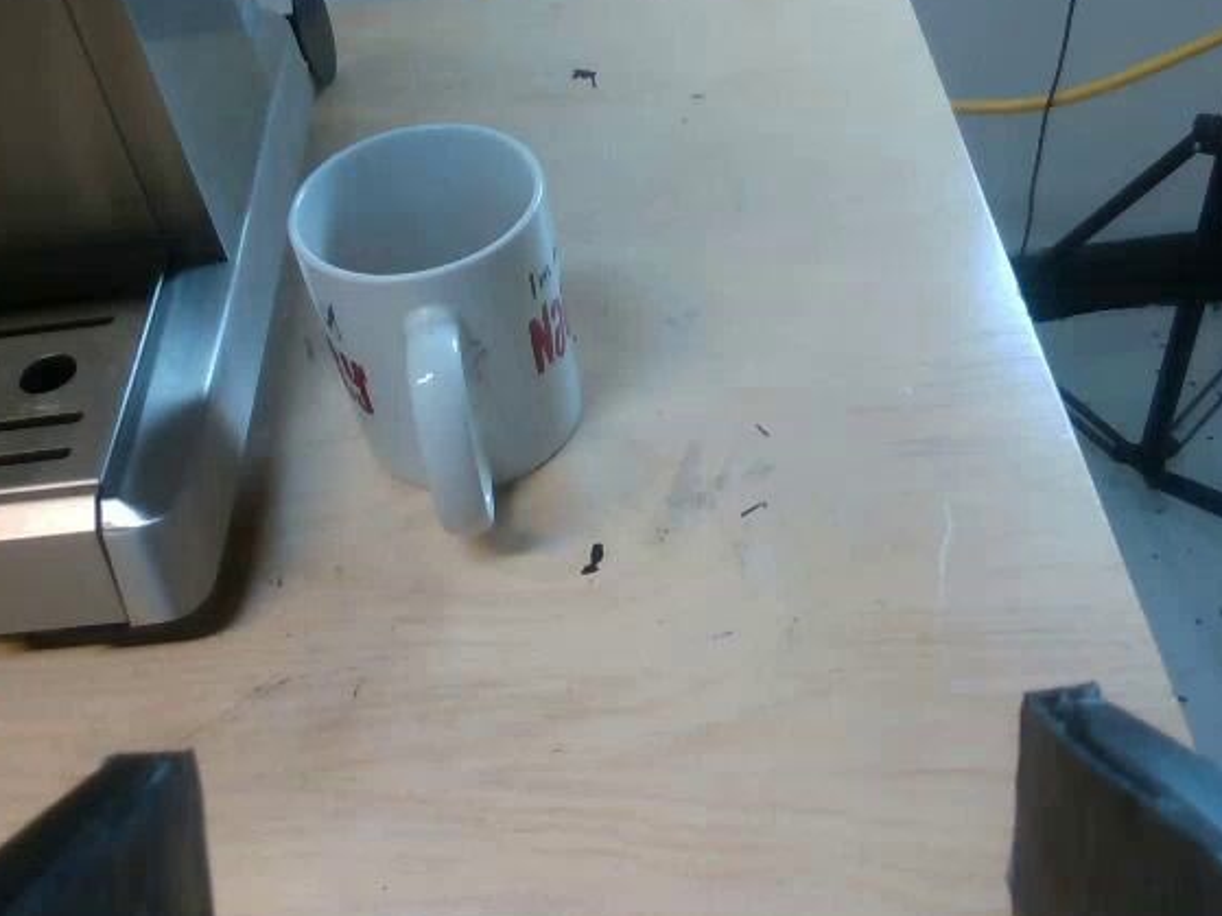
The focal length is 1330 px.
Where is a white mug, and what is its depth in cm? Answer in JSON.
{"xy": [423, 239], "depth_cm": 46.7}
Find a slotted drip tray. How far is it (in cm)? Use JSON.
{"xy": [1, 403], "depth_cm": 43.8}
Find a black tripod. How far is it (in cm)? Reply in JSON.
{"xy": [1201, 267], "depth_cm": 121.7}
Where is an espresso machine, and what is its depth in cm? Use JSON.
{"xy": [88, 132], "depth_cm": 44.5}
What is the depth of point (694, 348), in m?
0.502
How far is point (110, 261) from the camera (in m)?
0.479
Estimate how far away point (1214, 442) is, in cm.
145.2
